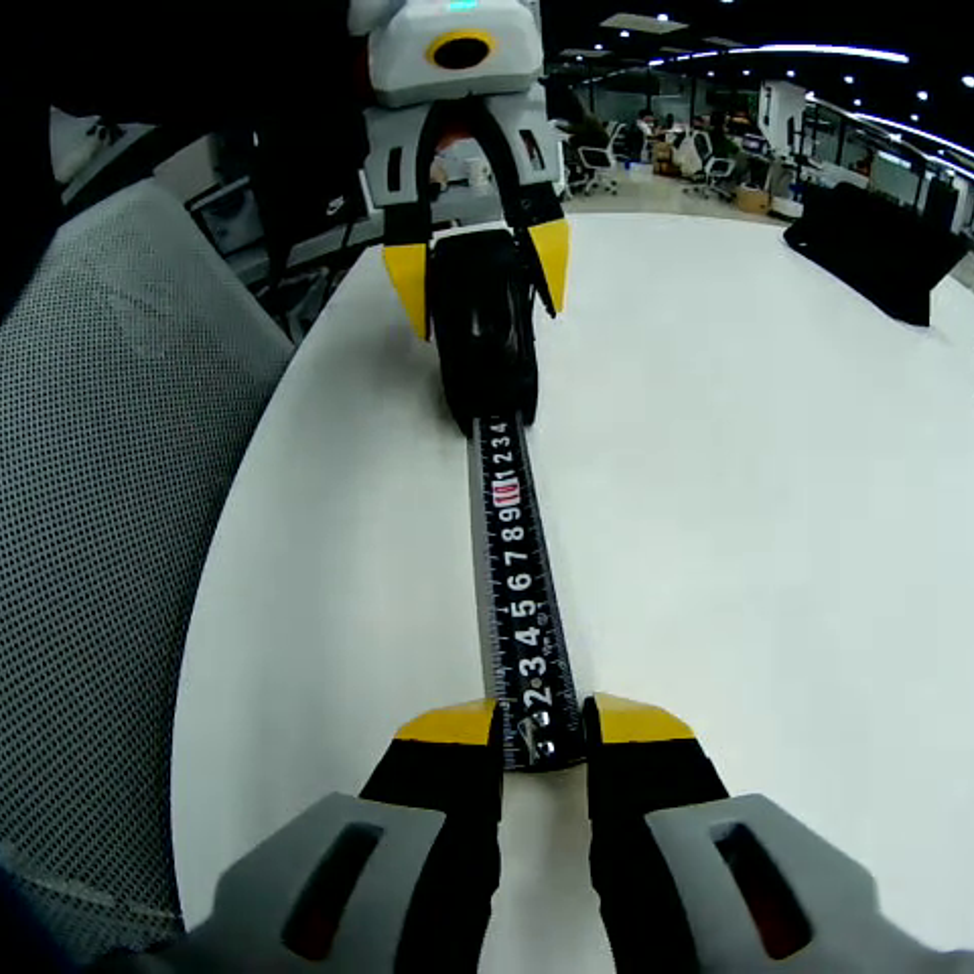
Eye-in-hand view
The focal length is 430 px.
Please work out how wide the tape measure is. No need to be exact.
about 25 millimetres
